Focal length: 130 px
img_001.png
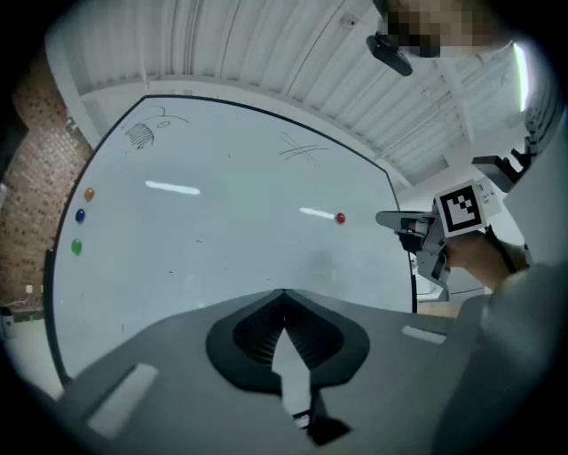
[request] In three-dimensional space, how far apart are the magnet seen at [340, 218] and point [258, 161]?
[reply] 10.4 in
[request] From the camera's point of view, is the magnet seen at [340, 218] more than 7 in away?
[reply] Yes
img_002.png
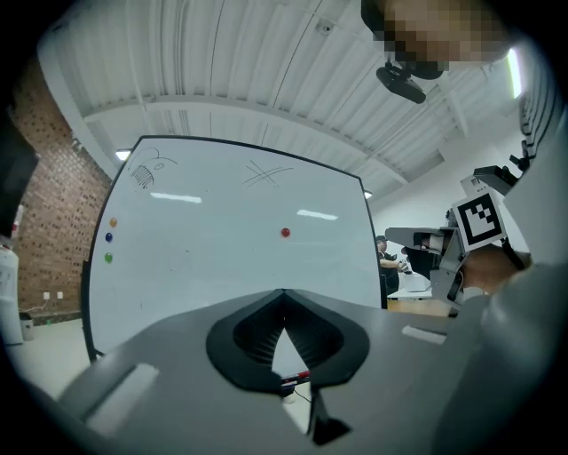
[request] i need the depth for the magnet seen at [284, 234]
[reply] 18.5 in
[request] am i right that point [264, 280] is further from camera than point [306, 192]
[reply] No
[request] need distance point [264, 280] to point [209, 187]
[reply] 14.5 in
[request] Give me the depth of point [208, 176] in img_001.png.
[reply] 10.1 in
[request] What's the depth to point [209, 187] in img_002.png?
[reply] 17.0 in
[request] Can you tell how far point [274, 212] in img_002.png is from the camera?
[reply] 19.0 in
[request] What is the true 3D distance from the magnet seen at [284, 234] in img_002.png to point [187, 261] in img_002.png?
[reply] 12.7 in
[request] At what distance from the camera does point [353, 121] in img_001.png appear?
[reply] 59.0 in
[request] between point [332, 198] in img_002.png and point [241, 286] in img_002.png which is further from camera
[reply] Point [332, 198] in img_002.png
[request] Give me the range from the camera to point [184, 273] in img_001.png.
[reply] 7.5 in
